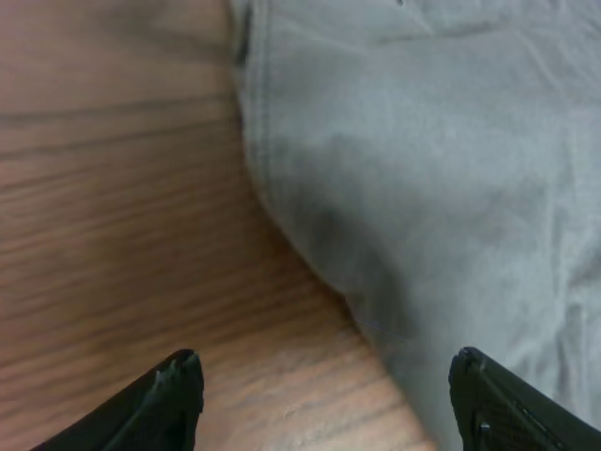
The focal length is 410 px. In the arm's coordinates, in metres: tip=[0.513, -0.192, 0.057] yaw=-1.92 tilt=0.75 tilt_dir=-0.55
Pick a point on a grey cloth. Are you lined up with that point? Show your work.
Grey cloth: pixel (485, 137)
Going straight down, the gripper lands at: (296, 358)
Gap right in the picture ≈ 0.083 m
Gap up in the picture ≈ 0.097 m
Picture right, in the arm's axes = (cos(yaw), sin(yaw)) = (cos(-1.92), sin(-1.92)) = (-0.342, -0.940)
Picture up, in the arm's axes = (-sin(yaw), cos(yaw)) = (0.940, -0.342)
Move = gap right × picture right + gap up × picture up = 0.083 × (-0.342, -0.940) + 0.097 × (0.940, -0.342) = (0.063, -0.111) m
New position = tip + move = (0.513, -0.192) + (0.063, -0.111) = (0.576, -0.303) m
Distance to move = √(0.063² + (-0.111)²) = 0.128 m
Lined up (within 0.02 m)? 0.128 ≥ 0.02, so no
